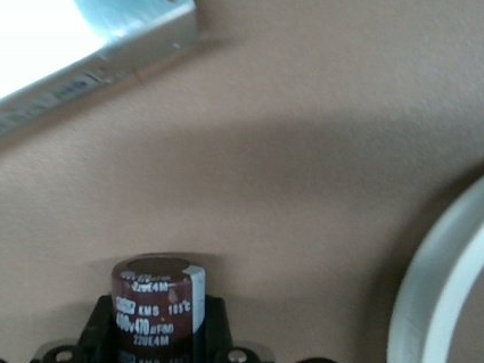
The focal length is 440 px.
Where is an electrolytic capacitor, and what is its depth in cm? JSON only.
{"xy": [157, 331], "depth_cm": 12.9}
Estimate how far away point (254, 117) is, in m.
0.156
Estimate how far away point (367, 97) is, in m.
0.154
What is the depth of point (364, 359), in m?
0.159
